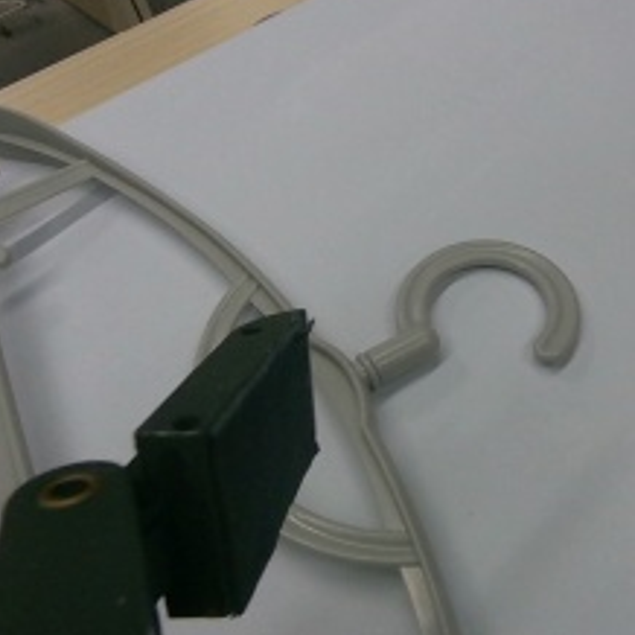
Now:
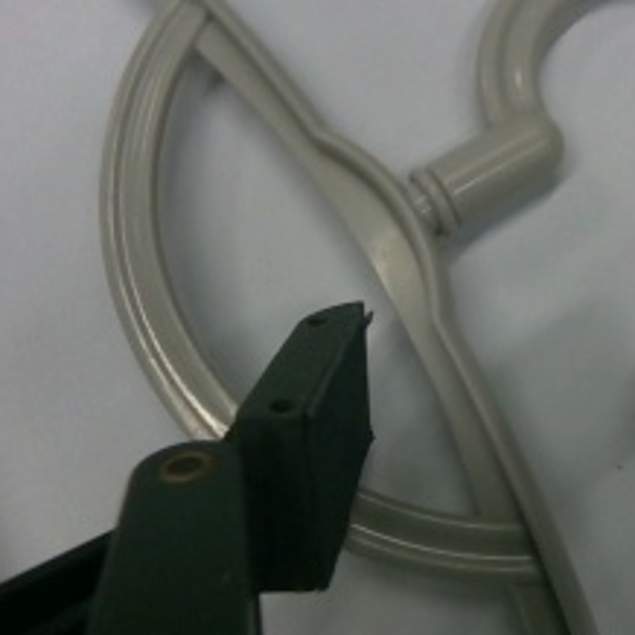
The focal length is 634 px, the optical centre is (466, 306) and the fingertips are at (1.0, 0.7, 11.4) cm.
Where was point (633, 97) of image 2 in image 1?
[481, 318]
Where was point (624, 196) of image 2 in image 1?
[476, 368]
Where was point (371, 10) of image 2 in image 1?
[343, 281]
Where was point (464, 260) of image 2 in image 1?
[384, 405]
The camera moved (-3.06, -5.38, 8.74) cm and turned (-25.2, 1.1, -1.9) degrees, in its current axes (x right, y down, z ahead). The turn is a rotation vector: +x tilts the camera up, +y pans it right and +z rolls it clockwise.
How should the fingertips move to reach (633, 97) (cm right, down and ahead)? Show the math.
In image 1: (481, 318)
Lens distortion: small
Corrected for the turn = (481, 318) rotated by (25.2, -1.1, 1.9) degrees = (474, 23)
Disparity in x = 474 − 633 = -159 px
Pixels from centre = 474 − 466 = 8 px
Depth = (focal length × move right − pixels from centre × move ahead) ÷ disparity = (634 × (-3.06) − 8 × 8.74) ÷ (-159) = (-1940.04 − 69.92) ÷ (-159) = -2009.96 ÷ (-159) = 12.6 cm
Right of the camera = (x − centre x) × depth ÷ focal length = (633 − 466) × 12.6 ÷ 634 = 3.3 cm
Down from the camera = (y − centre y) × depth ÷ focal length = (97 − 306) × 12.6 ÷ 634 = -4.2 cm
From the fingertips = (right, down, depth) − fingertips = (3.3, -4.2, 12.6) − (1.0, 0.7, 11.4) = (2.3, -4.9, 1.2) cm
Between the fingers? no
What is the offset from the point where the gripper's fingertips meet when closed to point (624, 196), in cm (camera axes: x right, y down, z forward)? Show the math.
In image 1: (476, 368)
Lens distortion: small
Corrected for the turn = (476, 368) rotated by (25.2, -1.1, 1.9) degrees = (467, 80)
Disparity in x = 467 − 624 = -157 px
Pixels from centre = 467 − 466 = 1 px
Depth = (focal length × move right − pixels from centre × move ahead) ÷ disparity = (634 × (-3.06) − 1 × 8.74) ÷ (-157) = (-1940.04 − 8.74) ÷ (-157) = -1948.78 ÷ (-157) = 12.4 cm
Right of the camera = (x − centre x) × depth ÷ focal length = (624 − 466) × 12.4 ÷ 634 = 3.1 cm
Down from the camera = (y − centre y) × depth ÷ focal length = (196 − 306) × 12.4 ÷ 634 = -2.2 cm
From the fingertips = (right, down, depth) − fingertips = (3.1, -2.2, 12.4) − (1.0, 0.7, 11.4) = (2.1, -2.9, 1.0) cm
Between the fingers? no
